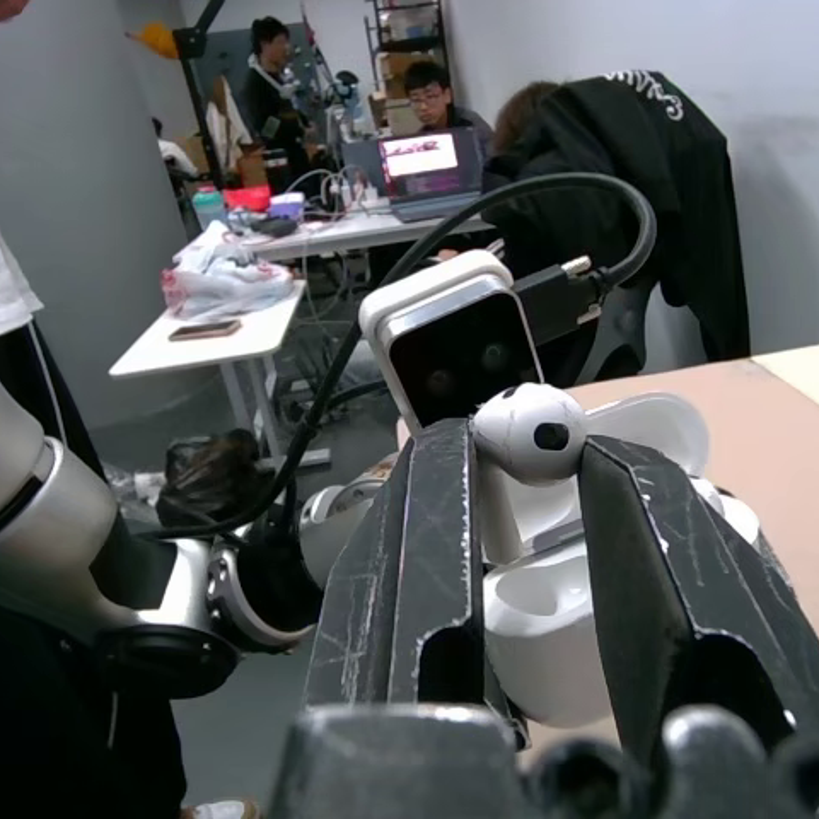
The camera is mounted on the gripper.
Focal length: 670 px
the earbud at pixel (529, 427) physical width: 1.6cm
